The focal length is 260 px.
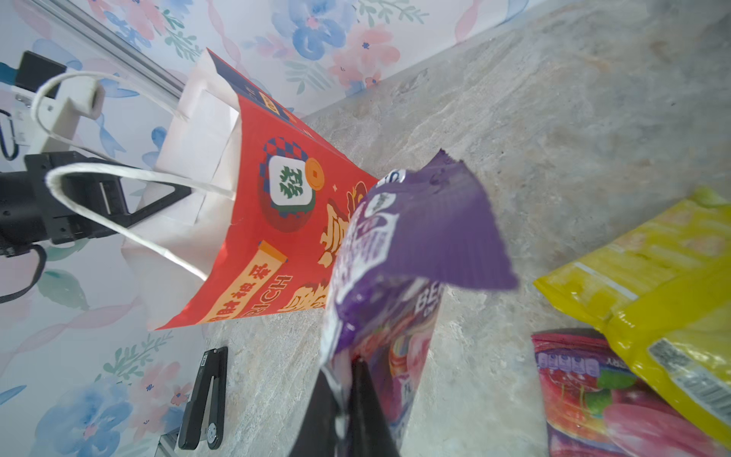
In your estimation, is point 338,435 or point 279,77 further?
point 279,77

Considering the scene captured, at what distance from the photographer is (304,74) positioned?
1.793 feet

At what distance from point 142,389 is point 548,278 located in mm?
759

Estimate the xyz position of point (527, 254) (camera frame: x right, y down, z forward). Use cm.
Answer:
(19.1, 2.5, 26.9)

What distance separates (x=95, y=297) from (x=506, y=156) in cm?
74.5

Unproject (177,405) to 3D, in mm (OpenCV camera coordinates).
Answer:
(-400, 392, 610)

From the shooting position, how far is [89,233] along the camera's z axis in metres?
0.225

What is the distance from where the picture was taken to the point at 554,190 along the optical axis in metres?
0.272

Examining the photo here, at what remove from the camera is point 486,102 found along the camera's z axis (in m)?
0.351

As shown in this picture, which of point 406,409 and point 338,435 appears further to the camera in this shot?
point 406,409

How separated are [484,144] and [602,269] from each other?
191mm

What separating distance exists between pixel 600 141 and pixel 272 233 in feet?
1.098

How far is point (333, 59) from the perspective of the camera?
502 millimetres

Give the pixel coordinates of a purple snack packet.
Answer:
[419, 246]

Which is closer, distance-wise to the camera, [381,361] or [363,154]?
[381,361]

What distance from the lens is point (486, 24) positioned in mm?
400

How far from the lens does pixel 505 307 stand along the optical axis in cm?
26.5

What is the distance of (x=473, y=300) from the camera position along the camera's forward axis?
285 mm
